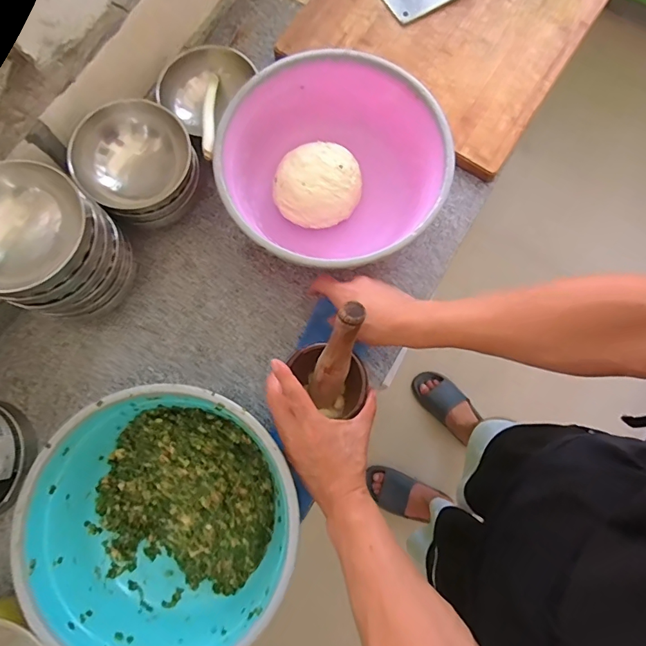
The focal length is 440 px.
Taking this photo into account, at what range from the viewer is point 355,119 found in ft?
2.068

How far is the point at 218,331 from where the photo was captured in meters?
0.617

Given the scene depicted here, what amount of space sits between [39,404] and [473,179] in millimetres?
694

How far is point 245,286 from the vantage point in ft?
2.061

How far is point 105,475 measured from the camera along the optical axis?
0.564 meters

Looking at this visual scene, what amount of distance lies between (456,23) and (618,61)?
128.6cm

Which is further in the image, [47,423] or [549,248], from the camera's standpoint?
[549,248]

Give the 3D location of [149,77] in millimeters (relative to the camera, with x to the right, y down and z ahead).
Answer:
(-246, -348, 626)

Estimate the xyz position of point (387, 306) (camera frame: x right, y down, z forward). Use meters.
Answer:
(0.072, -0.019, 0.499)

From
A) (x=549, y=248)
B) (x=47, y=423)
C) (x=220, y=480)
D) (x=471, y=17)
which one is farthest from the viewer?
(x=549, y=248)

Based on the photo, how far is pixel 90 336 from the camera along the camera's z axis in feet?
2.015

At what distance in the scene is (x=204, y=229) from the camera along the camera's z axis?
649 millimetres

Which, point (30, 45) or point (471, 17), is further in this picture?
point (471, 17)

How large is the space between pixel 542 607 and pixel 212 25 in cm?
84.1

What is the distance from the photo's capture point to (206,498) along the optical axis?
0.524 metres

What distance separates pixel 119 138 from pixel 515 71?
1.926ft

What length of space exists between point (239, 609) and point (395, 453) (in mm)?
902

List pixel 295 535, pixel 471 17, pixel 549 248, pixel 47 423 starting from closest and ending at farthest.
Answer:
pixel 295 535
pixel 47 423
pixel 471 17
pixel 549 248

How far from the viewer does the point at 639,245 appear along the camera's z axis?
1.589 meters

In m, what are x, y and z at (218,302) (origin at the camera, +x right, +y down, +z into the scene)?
(-0.148, -0.030, 0.624)

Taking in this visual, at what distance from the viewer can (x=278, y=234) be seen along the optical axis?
0.632 meters

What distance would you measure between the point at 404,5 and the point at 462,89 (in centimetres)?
17.3
